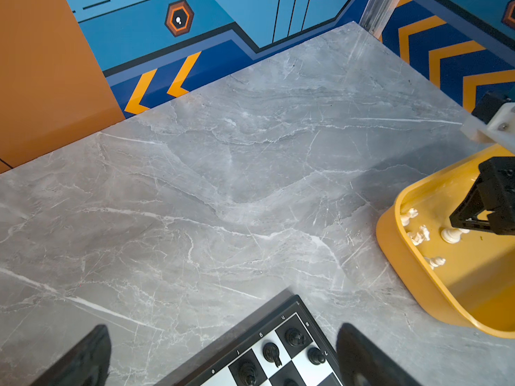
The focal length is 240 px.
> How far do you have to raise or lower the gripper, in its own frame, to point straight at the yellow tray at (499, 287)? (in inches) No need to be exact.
Move 5 inches down.
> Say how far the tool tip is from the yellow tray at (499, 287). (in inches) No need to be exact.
16 inches in a straight line.
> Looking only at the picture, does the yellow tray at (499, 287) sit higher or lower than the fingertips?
In the picture, the yellow tray at (499, 287) appears higher than the fingertips.
